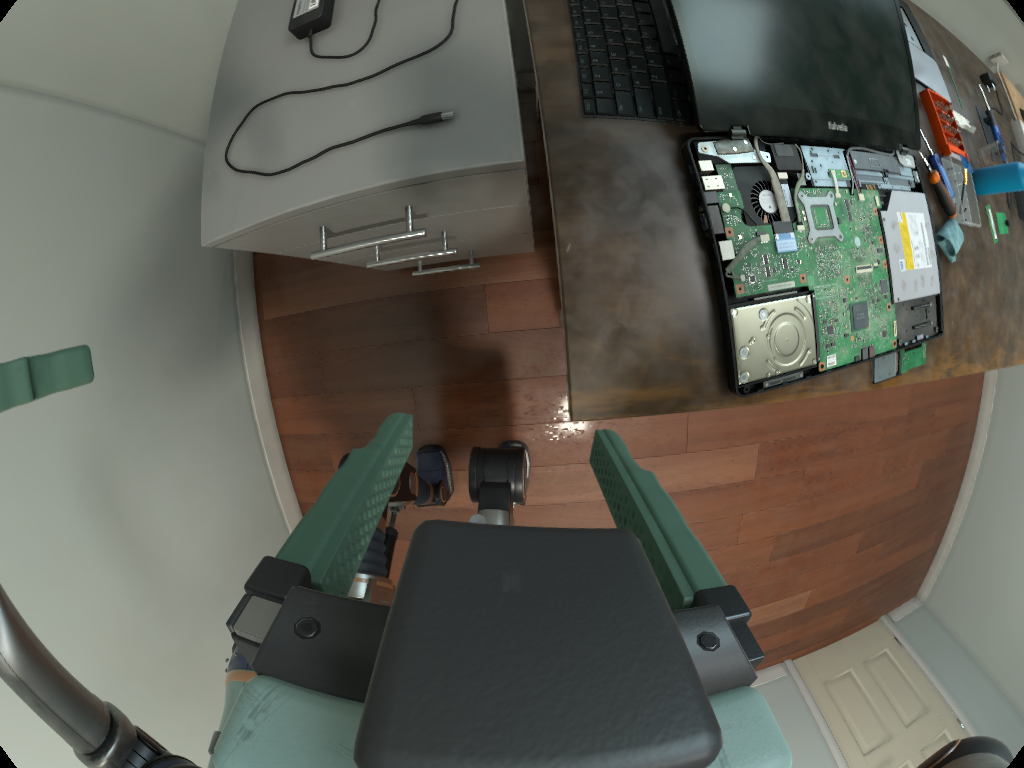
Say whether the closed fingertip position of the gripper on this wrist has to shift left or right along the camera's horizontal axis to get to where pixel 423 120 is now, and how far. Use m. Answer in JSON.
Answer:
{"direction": "left", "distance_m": 0.084}

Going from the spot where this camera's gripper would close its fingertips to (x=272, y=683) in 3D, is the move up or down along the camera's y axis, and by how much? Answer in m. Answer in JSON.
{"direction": "down", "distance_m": 0.018}

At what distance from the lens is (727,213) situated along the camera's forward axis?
10.73 inches

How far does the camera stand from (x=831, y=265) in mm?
270

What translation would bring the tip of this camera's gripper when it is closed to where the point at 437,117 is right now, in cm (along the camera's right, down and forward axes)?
(-7.0, -28.8, 13.7)

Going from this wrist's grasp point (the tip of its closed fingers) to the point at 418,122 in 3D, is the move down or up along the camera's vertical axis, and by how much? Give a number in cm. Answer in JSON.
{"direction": "up", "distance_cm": 28.7}

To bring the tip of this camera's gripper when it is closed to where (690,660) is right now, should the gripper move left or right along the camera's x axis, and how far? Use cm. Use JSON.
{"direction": "right", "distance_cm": 2.2}

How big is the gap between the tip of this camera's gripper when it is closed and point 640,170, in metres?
0.27

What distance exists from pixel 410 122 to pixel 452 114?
1.73 inches

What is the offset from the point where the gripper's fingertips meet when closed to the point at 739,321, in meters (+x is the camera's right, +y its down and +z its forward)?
(0.206, -0.080, 0.124)

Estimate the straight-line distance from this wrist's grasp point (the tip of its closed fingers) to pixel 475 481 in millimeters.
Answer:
537

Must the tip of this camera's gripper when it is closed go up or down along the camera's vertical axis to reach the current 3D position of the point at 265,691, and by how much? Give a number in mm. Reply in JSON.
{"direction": "down", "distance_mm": 18}

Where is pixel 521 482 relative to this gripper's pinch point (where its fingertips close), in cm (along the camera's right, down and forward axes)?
(2.1, 15.5, 50.5)

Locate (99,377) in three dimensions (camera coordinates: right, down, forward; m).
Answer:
(-0.958, -0.015, 0.497)

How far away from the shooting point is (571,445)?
113.3cm

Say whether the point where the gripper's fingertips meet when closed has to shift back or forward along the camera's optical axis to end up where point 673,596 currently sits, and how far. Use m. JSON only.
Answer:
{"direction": "back", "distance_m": 0.091}

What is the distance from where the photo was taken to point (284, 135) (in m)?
0.32

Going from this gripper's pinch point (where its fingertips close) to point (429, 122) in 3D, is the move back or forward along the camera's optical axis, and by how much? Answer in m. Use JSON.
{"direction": "forward", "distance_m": 0.141}
